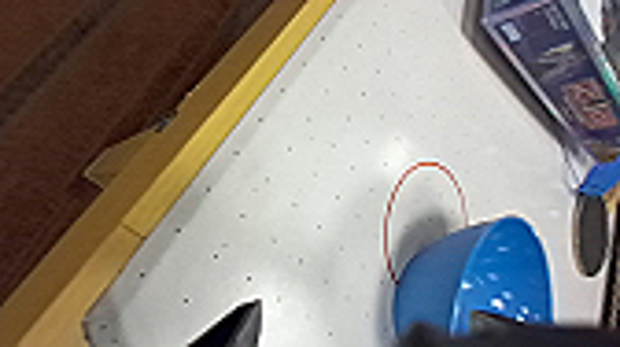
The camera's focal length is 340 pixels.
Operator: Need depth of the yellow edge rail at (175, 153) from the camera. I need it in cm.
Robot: Approximately 15.5 cm.
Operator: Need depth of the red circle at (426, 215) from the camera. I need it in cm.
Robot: Approximately 28.9 cm.
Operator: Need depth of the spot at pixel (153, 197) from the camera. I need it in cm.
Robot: Approximately 14.4 cm.
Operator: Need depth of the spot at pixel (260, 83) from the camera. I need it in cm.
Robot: Approximately 17.6 cm.
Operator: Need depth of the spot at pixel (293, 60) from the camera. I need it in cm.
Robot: Approximately 21.0 cm.
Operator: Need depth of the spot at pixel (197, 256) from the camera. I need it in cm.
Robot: Approximately 17.1 cm.
